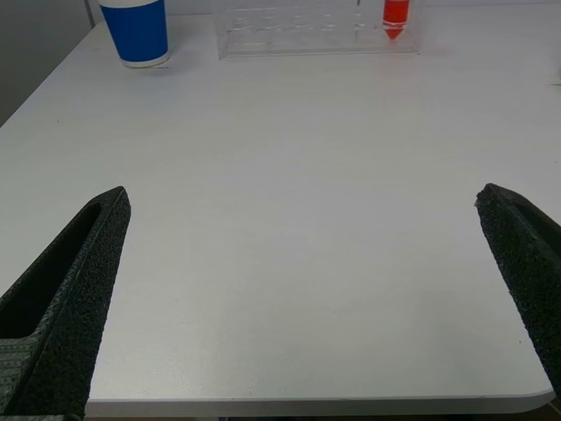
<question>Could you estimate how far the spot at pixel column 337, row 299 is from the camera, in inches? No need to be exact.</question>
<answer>roughly 10 inches</answer>
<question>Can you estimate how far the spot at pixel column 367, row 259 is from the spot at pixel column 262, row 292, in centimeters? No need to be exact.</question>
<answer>roughly 7 centimeters</answer>
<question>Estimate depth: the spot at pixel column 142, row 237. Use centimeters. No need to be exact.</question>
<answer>roughly 30 centimeters</answer>
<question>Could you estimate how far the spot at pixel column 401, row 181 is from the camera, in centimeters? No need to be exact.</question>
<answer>roughly 34 centimeters</answer>
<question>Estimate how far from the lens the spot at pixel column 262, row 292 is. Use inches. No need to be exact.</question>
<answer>roughly 11 inches</answer>
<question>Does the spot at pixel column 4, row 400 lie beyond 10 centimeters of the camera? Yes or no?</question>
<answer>no</answer>
